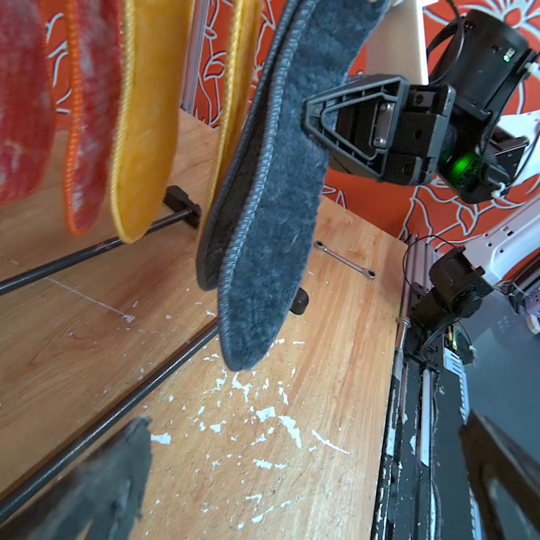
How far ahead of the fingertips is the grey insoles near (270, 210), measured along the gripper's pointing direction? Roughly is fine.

Approximately 12cm.

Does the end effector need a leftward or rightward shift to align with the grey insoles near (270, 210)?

Left.

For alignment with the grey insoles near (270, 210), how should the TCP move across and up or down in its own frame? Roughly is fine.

Left by 2cm; up by 3cm.

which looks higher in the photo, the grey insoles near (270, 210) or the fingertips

The grey insoles near (270, 210).

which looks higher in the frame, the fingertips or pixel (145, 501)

The fingertips.

